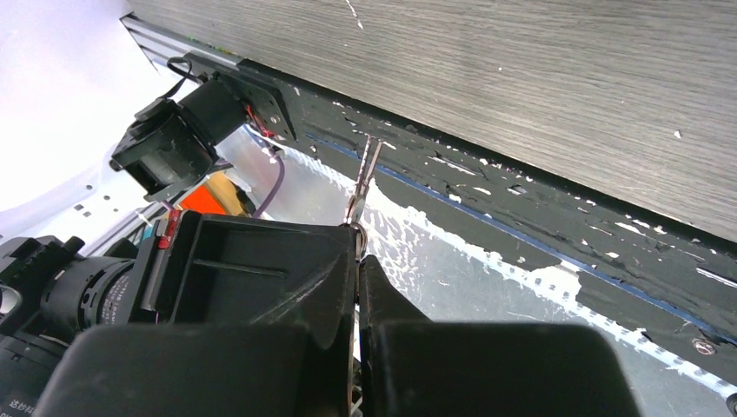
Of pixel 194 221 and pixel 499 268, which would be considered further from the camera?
pixel 499 268

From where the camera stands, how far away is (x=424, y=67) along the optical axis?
22.2 cm

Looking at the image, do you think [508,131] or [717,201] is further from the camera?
[508,131]

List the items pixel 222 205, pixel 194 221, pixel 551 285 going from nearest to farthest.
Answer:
1. pixel 194 221
2. pixel 551 285
3. pixel 222 205

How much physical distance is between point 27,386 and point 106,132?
578 mm

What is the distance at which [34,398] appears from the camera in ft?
0.618

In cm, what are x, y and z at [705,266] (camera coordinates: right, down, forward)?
(17.3, 2.7, 18.8)

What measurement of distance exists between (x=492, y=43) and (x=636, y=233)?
0.128m

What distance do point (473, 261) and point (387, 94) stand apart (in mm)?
175

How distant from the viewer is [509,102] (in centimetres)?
19.7

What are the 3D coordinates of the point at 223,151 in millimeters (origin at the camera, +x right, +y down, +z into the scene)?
(-279, -123, 747)

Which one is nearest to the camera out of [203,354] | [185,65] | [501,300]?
[203,354]

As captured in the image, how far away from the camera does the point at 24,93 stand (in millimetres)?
544

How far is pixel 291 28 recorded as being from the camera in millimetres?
288

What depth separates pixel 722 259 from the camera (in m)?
0.177

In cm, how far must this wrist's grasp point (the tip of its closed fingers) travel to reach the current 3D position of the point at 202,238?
8.3

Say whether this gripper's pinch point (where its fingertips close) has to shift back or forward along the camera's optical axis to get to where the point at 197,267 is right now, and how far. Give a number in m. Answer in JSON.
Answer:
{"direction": "forward", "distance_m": 0.030}

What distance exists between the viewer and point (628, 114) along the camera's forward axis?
15.9cm

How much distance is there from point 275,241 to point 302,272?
0.022m

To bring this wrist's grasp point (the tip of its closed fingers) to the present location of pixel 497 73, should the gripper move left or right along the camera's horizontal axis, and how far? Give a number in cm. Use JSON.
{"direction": "right", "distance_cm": 7.1}

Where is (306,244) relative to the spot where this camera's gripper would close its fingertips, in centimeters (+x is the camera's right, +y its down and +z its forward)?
(-2.3, -0.4, 2.1)

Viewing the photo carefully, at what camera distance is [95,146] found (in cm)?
63.9

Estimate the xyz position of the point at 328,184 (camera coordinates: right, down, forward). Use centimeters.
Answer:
(-4.3, -3.5, 46.5)

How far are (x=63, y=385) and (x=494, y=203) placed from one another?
0.267 meters

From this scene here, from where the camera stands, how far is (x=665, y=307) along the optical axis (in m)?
0.222

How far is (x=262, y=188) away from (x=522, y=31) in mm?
637
